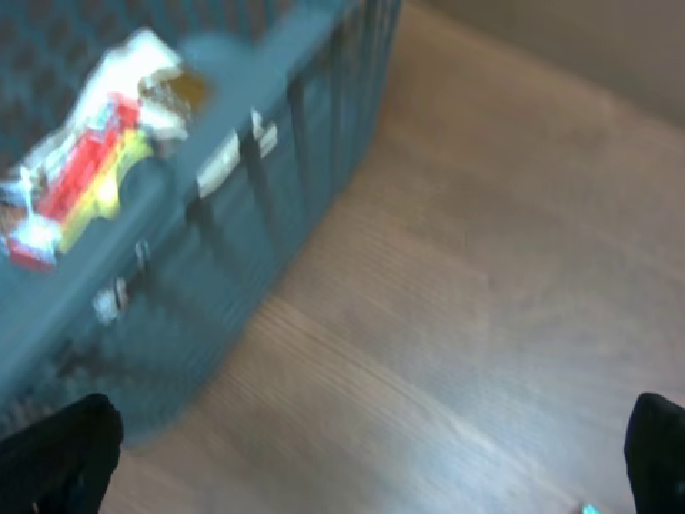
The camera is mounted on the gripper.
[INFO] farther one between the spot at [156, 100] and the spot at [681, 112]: The spot at [681, 112]
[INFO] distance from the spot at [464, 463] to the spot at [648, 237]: 27.3 centimetres
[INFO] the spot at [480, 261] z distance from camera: 42.1 centimetres
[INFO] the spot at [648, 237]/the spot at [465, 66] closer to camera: The spot at [648, 237]
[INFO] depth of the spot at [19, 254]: 37.0 centimetres
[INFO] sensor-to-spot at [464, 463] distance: 36.0 centimetres
